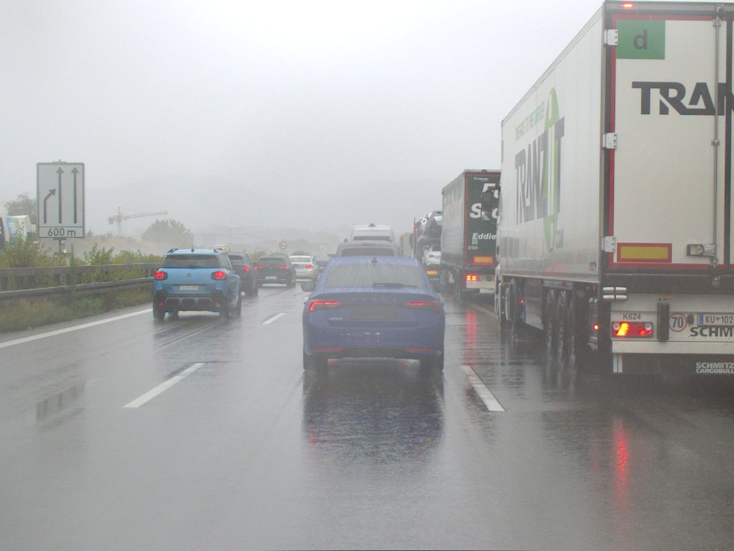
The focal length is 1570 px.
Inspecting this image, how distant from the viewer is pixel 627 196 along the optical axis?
15.8 m

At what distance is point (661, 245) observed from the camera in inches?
622

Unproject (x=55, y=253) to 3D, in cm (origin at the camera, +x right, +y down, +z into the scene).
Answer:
(-689, -48, 3487)

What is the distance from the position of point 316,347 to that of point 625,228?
4437 mm

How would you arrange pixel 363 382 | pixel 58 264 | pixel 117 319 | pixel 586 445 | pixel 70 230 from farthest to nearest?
pixel 70 230 > pixel 58 264 > pixel 117 319 > pixel 363 382 > pixel 586 445

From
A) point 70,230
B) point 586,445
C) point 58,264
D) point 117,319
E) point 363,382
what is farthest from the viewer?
point 70,230

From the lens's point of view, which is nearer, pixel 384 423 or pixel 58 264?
pixel 384 423

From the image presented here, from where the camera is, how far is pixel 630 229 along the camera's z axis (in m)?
15.8

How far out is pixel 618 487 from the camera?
15868 mm

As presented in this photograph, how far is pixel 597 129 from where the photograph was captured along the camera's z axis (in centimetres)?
1584

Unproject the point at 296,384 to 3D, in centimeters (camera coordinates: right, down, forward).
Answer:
(-83, 126, 1847)

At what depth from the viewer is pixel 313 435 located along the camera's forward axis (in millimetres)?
18429

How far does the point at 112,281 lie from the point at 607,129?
27.8 metres

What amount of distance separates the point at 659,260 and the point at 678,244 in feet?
0.89

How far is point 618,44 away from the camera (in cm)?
1581

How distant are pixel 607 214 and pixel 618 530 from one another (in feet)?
10.4

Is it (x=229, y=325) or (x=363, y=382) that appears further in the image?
(x=229, y=325)

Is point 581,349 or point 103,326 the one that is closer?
point 581,349

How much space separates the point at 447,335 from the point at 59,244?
17.7 metres

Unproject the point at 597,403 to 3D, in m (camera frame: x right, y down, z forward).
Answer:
(2.33, 1.29, 15.92)

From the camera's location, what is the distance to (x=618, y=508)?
15.8 meters

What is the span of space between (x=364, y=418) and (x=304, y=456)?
83 cm

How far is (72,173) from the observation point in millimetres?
41845
